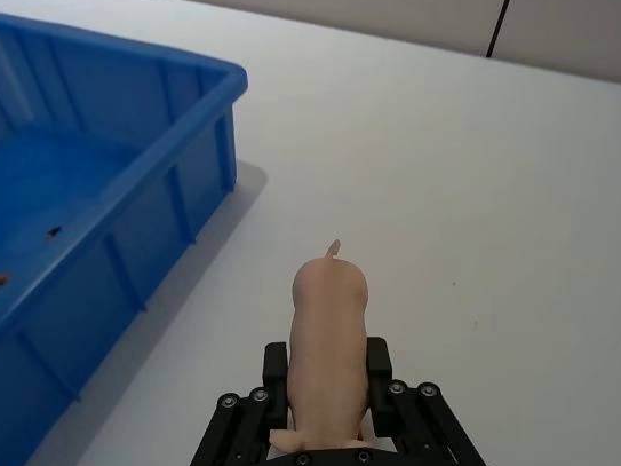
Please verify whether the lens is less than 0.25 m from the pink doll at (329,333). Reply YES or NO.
YES
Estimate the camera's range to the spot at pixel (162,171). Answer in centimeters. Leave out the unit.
18.7
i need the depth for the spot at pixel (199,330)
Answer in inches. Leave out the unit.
8.3
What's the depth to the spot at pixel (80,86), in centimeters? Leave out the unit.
27.8
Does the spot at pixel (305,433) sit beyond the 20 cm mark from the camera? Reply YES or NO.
NO
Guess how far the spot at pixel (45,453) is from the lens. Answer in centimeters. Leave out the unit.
16.9
